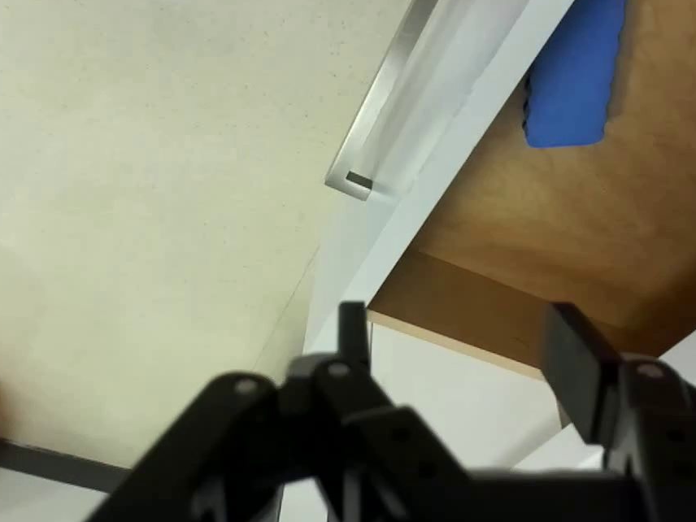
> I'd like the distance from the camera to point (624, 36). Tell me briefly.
15.9 in from the camera.
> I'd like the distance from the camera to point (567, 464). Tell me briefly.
18.8 in from the camera.
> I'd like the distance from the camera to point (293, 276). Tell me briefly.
61.2 in from the camera.
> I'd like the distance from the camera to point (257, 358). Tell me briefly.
70.1 in from the camera.
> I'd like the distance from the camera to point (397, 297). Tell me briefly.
18.3 in from the camera.
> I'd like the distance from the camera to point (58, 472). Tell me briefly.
84.8 in from the camera.
